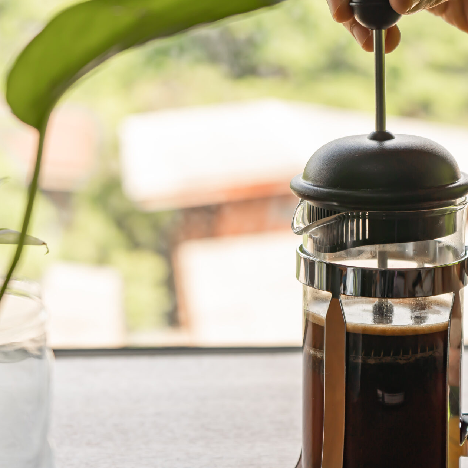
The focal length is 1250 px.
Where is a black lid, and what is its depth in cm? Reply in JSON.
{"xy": [381, 174], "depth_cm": 56.5}
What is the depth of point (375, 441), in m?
0.600
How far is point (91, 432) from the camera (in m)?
0.726
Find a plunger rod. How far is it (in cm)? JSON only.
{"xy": [380, 77], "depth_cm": 60.7}
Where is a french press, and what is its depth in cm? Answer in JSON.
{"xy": [391, 318], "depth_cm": 60.0}
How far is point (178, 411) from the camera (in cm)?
75.9
